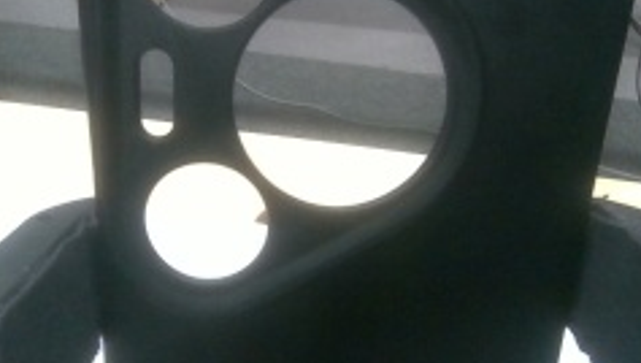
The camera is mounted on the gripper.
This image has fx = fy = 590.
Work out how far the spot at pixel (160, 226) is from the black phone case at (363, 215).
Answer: 259 millimeters
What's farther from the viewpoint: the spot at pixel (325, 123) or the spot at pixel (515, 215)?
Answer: the spot at pixel (325, 123)
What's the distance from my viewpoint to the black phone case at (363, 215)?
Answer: 87 millimeters
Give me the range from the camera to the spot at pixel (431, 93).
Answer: 1546 millimeters
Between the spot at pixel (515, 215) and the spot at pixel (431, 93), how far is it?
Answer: 1499 millimeters
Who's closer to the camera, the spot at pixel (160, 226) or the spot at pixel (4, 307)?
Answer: the spot at pixel (4, 307)
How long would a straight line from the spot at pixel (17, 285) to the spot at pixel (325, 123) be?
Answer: 1401 millimeters
